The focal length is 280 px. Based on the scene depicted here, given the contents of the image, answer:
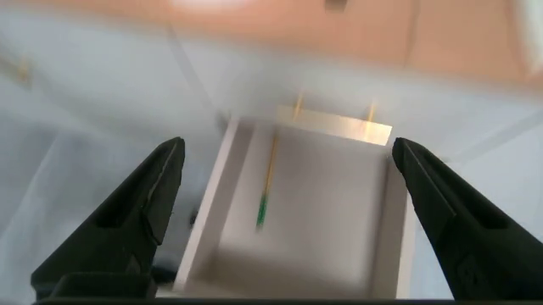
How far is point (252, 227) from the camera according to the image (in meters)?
0.601

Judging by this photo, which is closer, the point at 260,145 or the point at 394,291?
the point at 394,291

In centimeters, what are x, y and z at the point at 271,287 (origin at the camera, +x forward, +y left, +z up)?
(56.0, -0.3, -27.6)

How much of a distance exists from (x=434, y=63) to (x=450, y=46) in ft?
0.080

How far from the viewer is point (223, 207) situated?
567 millimetres

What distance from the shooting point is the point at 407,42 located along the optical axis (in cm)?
24.8

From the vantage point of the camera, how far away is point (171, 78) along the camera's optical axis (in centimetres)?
36.3

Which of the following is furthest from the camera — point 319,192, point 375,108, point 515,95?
point 319,192

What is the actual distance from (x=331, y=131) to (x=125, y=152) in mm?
939

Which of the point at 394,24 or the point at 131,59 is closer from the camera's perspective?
the point at 394,24

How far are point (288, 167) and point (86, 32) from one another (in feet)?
1.464

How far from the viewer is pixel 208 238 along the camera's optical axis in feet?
1.681

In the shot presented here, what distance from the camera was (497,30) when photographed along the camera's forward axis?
0.245 metres

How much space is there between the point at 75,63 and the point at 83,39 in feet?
0.272

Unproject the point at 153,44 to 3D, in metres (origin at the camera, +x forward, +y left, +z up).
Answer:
(0.294, 0.124, 0.114)

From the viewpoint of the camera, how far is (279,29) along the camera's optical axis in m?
0.262

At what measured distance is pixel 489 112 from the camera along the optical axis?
0.286 m

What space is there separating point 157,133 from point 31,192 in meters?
0.775

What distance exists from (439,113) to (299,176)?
0.358 metres

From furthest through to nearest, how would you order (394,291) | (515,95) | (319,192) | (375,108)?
(319,192) > (394,291) > (375,108) > (515,95)

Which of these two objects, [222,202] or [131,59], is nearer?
[131,59]

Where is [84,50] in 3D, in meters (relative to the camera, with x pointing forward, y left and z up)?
(0.339, 0.229, 0.125)

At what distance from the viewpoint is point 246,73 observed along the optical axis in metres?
0.311
